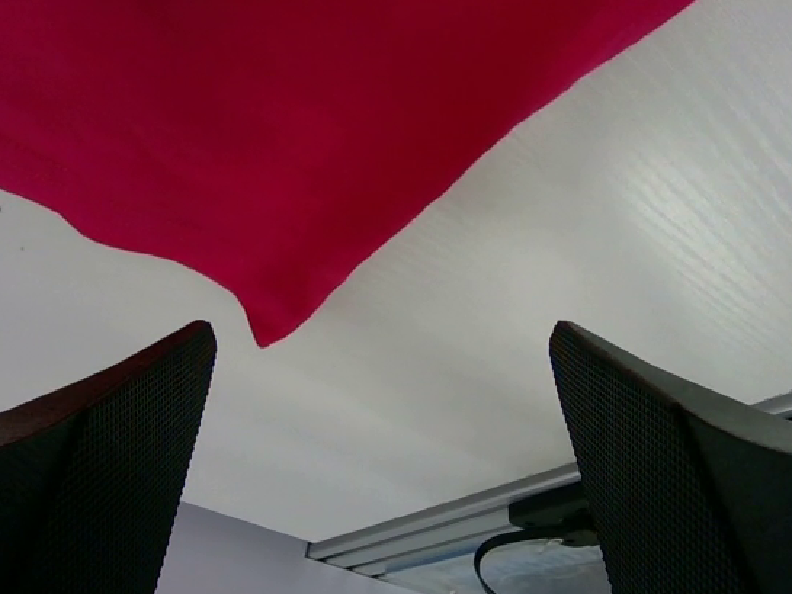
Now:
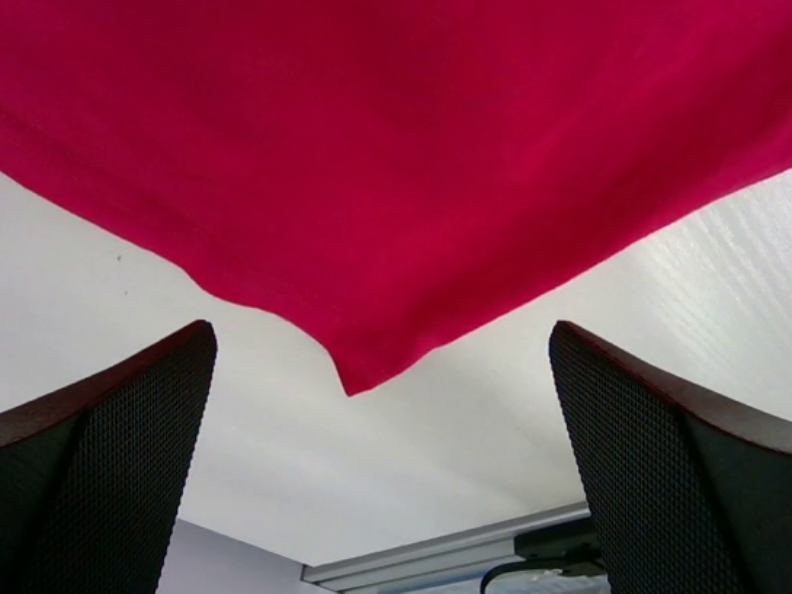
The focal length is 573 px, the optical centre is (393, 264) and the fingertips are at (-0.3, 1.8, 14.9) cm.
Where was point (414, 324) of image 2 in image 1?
[312, 258]
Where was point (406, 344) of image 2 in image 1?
[308, 283]
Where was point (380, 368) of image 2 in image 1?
[287, 313]
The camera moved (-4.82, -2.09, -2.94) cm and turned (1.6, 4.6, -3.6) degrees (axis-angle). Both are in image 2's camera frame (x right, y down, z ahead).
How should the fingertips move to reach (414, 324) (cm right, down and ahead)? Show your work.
Match in image 1: (312, 258)
Lens distortion: small
With the camera's turn undone = (312, 258) rotated by (-1.6, -4.6, 3.6) degrees = (265, 267)
Shift in x = 265 - 414 = -149 px
Pixels from centre = 265 - 393 = -128 px
Depth = (focal length × move right - pixels from centre × move ahead) / shift = (573 × (-4.82) - (-128) × (-2.94)) / (-149) = (-2761.86 - 376.32) / (-149) = -3138.18 / (-149) = 21.1 cm
Right of the camera = (x - centre x) × depth / focal length = (414 - 393) × 21.1 / 573 = 0.8 cm
Down from the camera = (y - centre y) × depth / focal length = (324 - 264) × 21.1 / 573 = 2.2 cm
Offset = (right, down, depth) - fingertips = (0.8, 2.2, 21.1) - (-0.3, 1.8, 14.9) = (1.1, 0.4, 6.2) cm
If I closed now, would that point be between the fingertips? no
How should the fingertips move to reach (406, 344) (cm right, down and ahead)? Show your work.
Match in image 1: (308, 283)
Lens distortion: small
With the camera's turn undone = (308, 283) rotated by (-1.6, -4.6, 3.6) degrees = (259, 293)
Shift in x = 259 - 406 = -147 px
Pixels from centre = 259 - 393 = -134 px
Depth = (focal length × move right - pixels from centre × move ahead) / shift = (573 × (-4.82) - (-134) × (-2.94)) / (-147) = (-2761.86 - 393.96) / (-147) = -3155.82 / (-147) = 21.5 cm
Right of the camera = (x - centre x) × depth / focal length = (406 - 393) × 21.5 / 573 = 0.5 cm
Down from the camera = (y - centre y) × depth / focal length = (344 - 264) × 21.5 / 573 = 3.0 cm
Offset = (right, down, depth) - fingertips = (0.5, 3.0, 21.5) - (-0.3, 1.8, 14.9) = (0.8, 1.2, 6.6) cm
If I closed now, would that point be between the fingertips? no
